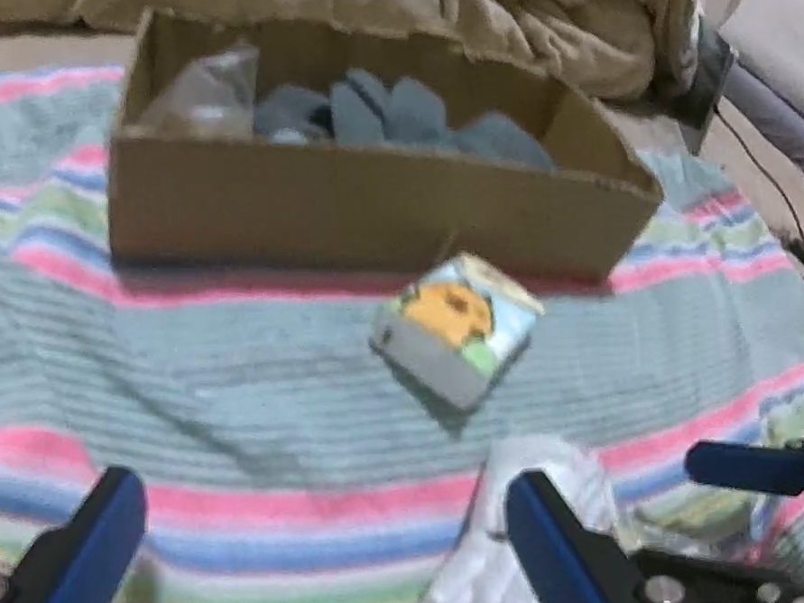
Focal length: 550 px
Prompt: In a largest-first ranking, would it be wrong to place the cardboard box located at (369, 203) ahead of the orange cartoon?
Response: No.

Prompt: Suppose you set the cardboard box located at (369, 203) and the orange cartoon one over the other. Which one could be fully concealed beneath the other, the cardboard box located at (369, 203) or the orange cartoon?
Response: The orange cartoon.

